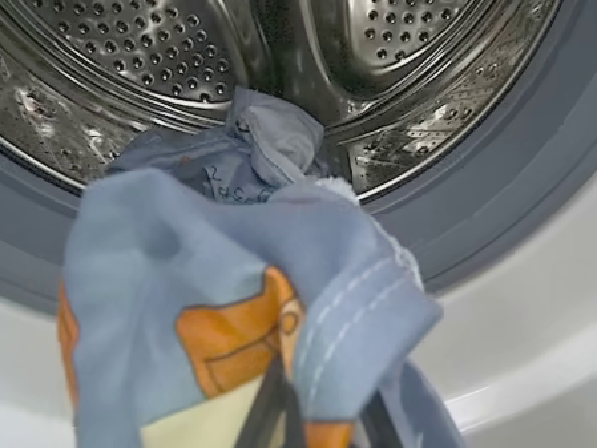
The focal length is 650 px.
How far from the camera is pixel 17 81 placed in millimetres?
551

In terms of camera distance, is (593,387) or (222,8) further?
(222,8)

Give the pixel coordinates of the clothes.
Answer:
[205, 319]

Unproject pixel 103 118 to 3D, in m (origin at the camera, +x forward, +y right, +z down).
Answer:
(0.609, -0.178, -0.095)

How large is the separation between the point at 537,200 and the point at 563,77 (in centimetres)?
4.9

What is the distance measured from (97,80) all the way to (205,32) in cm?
10.9

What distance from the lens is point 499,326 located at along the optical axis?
0.30m

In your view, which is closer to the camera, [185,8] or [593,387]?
[593,387]

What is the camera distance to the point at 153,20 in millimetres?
591

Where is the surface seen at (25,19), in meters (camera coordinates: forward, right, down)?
(0.568, -0.231, -0.173)

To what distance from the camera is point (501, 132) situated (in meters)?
0.28

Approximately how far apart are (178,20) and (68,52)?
10.1cm

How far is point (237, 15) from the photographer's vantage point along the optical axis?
58.1 centimetres

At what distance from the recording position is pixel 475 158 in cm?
28.9

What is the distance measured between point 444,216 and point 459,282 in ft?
0.10

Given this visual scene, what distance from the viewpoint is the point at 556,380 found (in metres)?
0.30

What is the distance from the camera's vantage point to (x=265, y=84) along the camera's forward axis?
2.035ft
